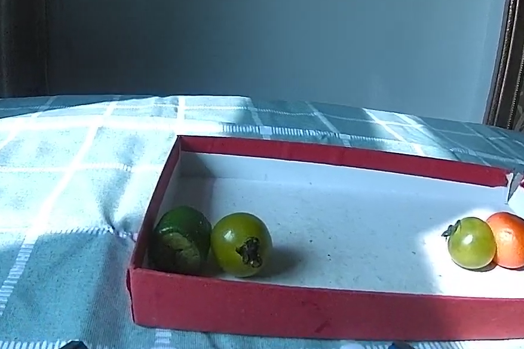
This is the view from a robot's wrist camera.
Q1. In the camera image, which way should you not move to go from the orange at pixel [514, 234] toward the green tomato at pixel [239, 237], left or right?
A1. Right

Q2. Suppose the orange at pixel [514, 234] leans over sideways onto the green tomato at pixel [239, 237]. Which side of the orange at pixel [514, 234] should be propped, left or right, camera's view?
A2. Left

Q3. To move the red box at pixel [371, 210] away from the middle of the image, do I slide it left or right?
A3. Right

